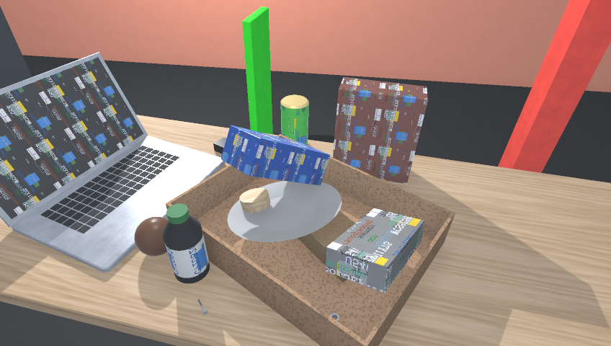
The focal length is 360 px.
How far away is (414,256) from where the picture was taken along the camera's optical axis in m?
0.642

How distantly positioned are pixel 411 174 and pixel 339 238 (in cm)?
37.0

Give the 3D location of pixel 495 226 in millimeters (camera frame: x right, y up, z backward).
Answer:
(369, -104, -709)

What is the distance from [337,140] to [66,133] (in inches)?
22.15

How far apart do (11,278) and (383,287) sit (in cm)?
58.8

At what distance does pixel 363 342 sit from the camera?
442mm

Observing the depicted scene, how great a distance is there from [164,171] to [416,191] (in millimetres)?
552

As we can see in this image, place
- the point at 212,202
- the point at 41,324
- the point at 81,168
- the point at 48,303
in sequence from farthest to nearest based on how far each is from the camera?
the point at 41,324
the point at 81,168
the point at 212,202
the point at 48,303

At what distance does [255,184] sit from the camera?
0.787 m

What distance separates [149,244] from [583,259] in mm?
752

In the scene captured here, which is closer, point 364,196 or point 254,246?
point 254,246

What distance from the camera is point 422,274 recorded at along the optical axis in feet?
1.969

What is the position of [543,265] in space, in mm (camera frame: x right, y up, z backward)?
(416, -162, -637)

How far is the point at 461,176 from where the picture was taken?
2.733ft

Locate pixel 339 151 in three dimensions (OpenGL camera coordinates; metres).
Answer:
(0.075, 0.046, -0.797)

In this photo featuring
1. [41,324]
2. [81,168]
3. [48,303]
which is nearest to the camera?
[48,303]

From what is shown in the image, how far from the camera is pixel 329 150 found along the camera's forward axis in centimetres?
90.6

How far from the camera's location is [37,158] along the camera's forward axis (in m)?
0.704

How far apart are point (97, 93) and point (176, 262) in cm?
48.3

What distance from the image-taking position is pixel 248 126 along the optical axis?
8.231 ft

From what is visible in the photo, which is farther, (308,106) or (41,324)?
(41,324)

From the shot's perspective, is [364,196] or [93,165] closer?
[364,196]

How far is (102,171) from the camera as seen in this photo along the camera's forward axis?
0.795 meters
